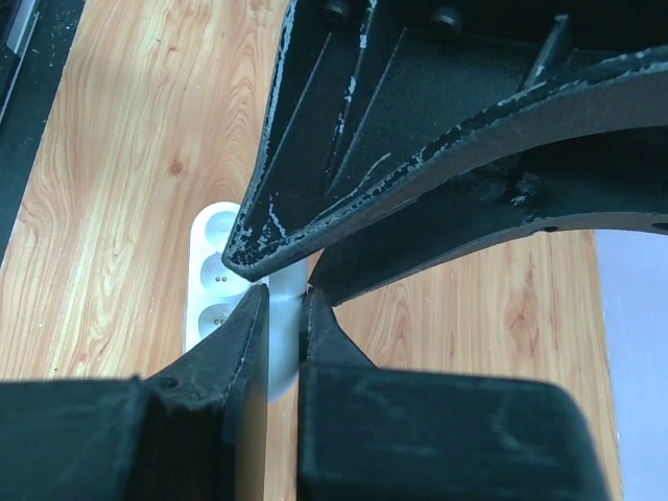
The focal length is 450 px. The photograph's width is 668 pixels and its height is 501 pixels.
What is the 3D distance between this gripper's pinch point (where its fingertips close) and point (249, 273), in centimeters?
2.9

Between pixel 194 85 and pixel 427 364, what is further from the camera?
pixel 427 364

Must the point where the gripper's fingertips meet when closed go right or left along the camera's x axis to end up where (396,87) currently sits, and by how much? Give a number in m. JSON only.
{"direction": "right", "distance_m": 0.032}

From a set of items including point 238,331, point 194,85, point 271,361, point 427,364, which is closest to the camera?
point 238,331

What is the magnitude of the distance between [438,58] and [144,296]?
34.0 cm

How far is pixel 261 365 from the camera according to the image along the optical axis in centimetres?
11.7

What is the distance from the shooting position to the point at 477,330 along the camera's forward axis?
534 millimetres

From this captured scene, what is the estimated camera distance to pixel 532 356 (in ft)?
1.85

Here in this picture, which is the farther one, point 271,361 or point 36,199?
point 36,199

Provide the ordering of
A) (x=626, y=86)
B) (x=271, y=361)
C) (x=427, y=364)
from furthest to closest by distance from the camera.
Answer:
(x=427, y=364) > (x=271, y=361) > (x=626, y=86)

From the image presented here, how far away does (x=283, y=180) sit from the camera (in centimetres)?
11.8

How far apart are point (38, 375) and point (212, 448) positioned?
0.34m

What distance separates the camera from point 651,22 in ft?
0.26

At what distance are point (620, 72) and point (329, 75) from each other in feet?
0.21

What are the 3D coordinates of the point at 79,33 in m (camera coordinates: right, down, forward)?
(-0.242, -0.206, 0.404)

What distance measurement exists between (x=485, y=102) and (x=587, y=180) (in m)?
0.06

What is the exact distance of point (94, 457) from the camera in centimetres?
3.4

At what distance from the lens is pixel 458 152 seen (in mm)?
92

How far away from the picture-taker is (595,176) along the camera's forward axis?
13.6cm

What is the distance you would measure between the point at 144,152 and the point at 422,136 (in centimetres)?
36.7

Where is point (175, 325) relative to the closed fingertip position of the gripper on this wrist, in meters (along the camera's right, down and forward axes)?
(-0.121, 0.048, 0.233)

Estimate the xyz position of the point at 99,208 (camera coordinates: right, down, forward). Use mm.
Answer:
(-205, -37, 375)

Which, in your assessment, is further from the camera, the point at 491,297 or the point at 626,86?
the point at 491,297

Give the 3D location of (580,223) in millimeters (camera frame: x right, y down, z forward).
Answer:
(75, -8, 143)

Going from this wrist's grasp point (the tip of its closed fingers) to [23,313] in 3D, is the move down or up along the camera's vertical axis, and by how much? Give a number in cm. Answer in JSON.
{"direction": "down", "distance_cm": 3.2}

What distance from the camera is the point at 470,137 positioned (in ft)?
0.29

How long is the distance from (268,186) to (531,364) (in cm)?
53.1
